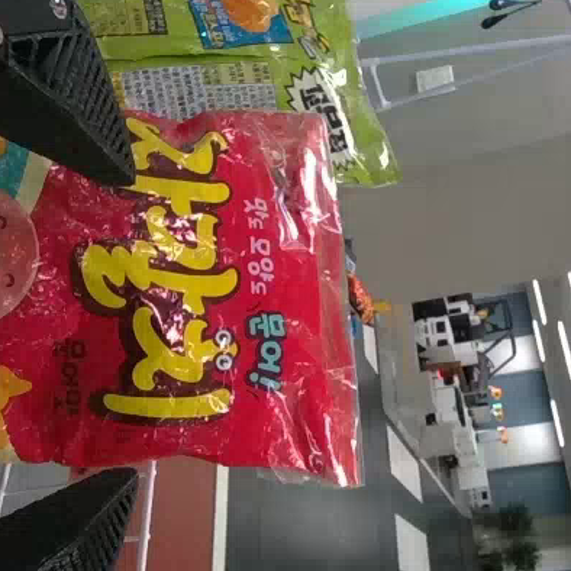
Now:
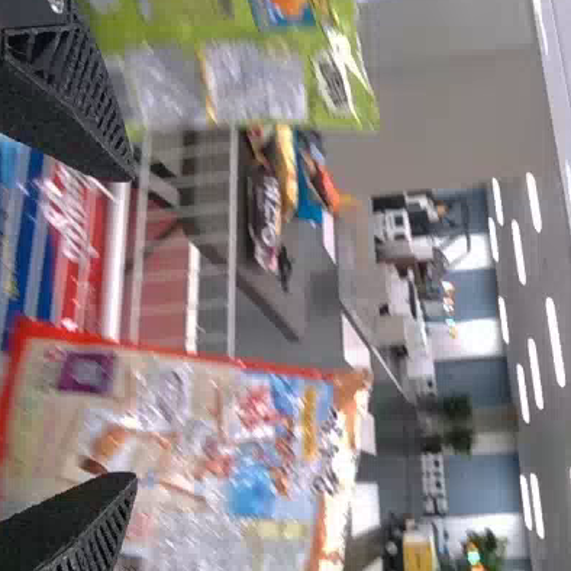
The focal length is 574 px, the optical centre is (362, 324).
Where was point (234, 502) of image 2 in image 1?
out of view
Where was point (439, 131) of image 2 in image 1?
[476, 229]
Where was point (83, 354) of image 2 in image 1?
out of view
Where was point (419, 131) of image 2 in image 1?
[455, 230]
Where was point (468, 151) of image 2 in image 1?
[509, 248]
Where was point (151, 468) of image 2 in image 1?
out of view
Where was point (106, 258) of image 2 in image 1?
out of view
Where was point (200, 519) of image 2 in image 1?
out of view
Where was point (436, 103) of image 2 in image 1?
[471, 201]
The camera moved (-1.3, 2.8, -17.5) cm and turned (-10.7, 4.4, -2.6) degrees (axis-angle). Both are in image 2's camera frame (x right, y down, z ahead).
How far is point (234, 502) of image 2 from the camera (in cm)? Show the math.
Same point in image 1: out of view, so can't triangulate
Depth ≈ 32.2 cm
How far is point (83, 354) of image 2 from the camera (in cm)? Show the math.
Same point in image 1: out of view, so can't triangulate
Depth ≈ 31.4 cm
